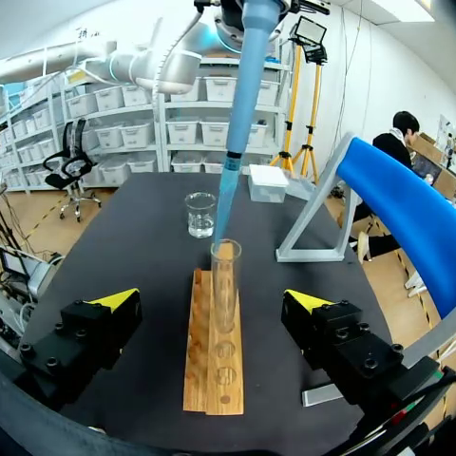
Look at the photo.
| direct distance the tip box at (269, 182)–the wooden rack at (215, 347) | 458 mm |
